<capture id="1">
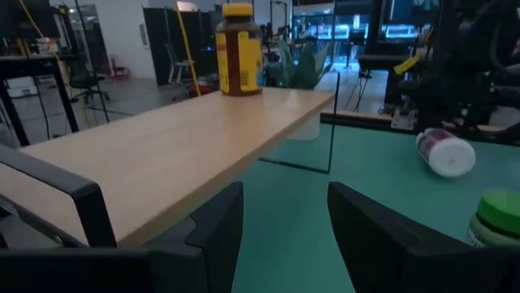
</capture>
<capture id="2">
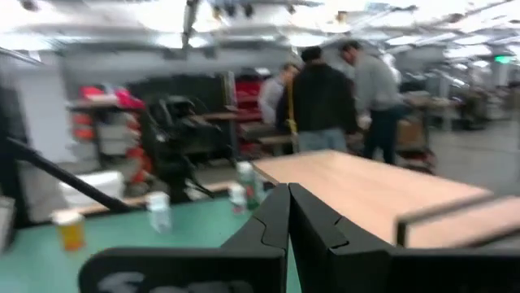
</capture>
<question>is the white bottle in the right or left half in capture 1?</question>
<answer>right</answer>
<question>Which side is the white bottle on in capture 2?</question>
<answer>left</answer>
